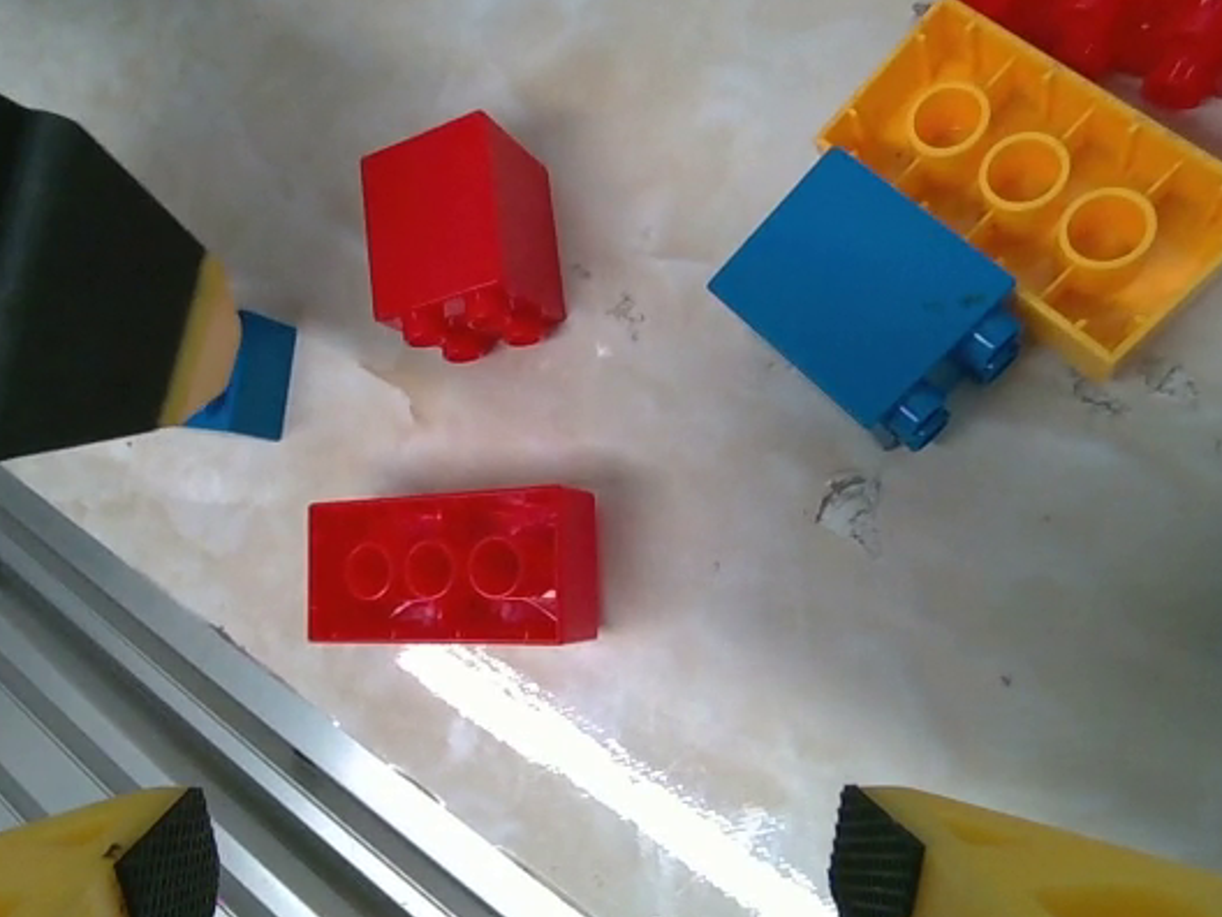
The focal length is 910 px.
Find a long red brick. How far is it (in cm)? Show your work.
Location: (452, 568)
Edges: (306, 565), (600, 565)
Size in pixels = 600 − 306 = 294 px
Actual size ≈ 6.7 cm
Distance = focal length × actual size / size in pixels = 910 × 6.7 / 294 = 20.7 cm
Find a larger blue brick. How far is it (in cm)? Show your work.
Location: (857, 295)
Edges: (808, 379), (945, 225)
Size in pixels = √((945 − 808)² + (379 − 225)²) = 206 px
Actual size ≈ 3.2 cm
Distance = focal length × actual size / size in pixels = 910 × 3.2 / 206 = 14.1 cm
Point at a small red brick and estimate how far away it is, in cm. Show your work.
Location: (459, 232)
Edges: (448, 124), (474, 356)
Size in pixels = √((474 − 448)² + (356 − 124)²) = 233 px
Actual size ≈ 5.0 cm
Distance = focal length × actual size / size in pixels = 910 × 5.0 / 233 = 19.5 cm
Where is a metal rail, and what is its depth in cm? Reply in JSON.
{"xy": [290, 827], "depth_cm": 24.1}
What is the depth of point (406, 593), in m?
0.196
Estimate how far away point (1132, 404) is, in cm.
15.6
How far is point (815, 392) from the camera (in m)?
0.181
